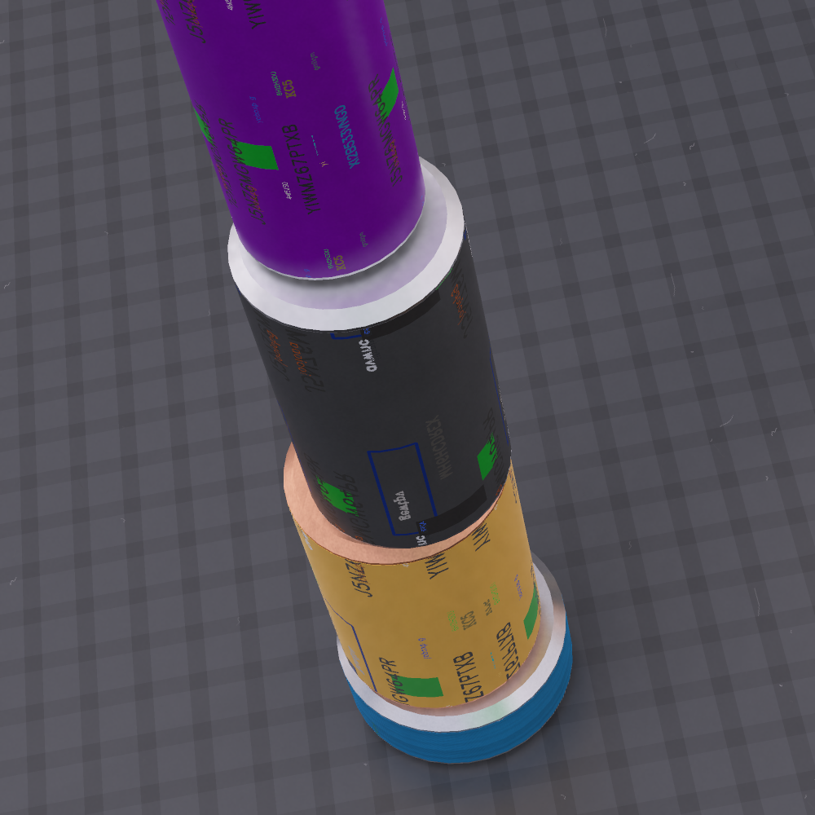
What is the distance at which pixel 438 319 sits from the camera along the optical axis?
56.5cm

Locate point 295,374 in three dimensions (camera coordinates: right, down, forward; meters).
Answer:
(-0.031, -0.009, 0.578)

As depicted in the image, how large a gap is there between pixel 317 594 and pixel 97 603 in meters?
0.09

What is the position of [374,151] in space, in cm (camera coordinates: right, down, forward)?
(-0.8, -6.5, 52.3)

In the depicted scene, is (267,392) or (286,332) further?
(267,392)

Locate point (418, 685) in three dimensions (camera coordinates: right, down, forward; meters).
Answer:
(0.004, 0.096, 0.720)

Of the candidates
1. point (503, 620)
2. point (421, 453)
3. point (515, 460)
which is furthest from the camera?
point (515, 460)

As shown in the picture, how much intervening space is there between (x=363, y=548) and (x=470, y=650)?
0.07 m

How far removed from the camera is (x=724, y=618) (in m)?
0.78

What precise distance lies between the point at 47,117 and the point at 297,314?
18.48 inches

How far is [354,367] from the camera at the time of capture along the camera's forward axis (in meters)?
0.57

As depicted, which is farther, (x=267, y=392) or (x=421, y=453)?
(x=267, y=392)

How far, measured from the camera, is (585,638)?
78.5 centimetres

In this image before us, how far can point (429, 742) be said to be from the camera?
74.8cm

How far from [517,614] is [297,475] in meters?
0.10

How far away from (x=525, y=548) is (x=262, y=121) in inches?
9.74

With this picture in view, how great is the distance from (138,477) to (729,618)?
0.25 m

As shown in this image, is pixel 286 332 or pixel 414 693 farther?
pixel 414 693

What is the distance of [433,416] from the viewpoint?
0.59 meters

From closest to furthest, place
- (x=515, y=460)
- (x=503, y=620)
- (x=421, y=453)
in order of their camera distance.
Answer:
(x=421, y=453) → (x=503, y=620) → (x=515, y=460)

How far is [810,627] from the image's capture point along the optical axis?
773 mm

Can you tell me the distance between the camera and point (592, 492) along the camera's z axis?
0.82 meters

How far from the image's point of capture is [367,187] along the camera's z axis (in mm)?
529
